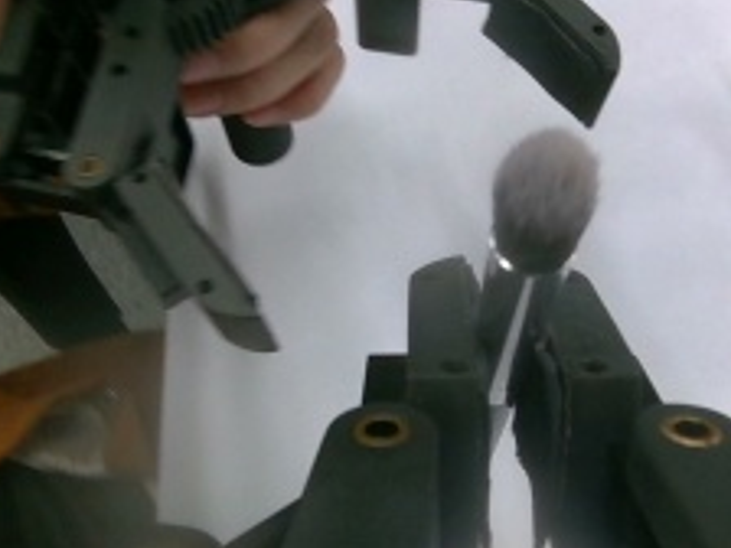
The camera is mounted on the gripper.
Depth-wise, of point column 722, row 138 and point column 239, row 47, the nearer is point column 239, row 47.
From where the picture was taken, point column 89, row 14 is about 6.6 in away.
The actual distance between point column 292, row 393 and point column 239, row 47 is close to 5.7 in.
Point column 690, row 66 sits 12.4 in from the camera.
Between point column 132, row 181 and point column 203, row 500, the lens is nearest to point column 132, row 181.
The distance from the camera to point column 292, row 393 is 11.3 in.
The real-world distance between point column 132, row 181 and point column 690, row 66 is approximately 10.8 in.
